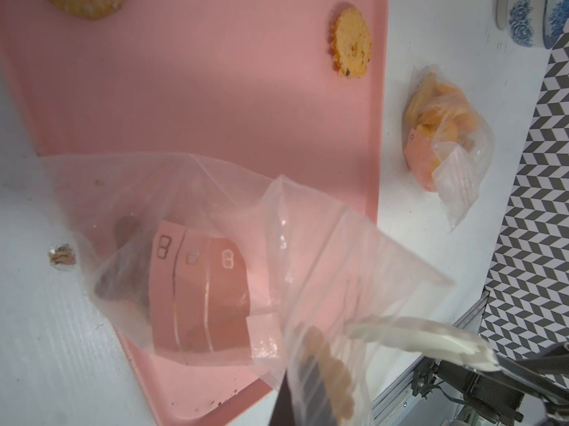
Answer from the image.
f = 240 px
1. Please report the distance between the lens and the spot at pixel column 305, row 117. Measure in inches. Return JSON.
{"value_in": 7.4}
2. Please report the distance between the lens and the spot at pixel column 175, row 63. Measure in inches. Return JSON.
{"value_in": 5.1}
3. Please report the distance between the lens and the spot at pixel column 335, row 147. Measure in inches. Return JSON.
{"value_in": 8.3}
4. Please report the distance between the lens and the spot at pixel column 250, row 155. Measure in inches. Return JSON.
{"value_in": 6.6}
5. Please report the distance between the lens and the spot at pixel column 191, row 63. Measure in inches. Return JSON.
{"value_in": 5.3}
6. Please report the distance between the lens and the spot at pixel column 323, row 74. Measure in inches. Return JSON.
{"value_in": 7.4}
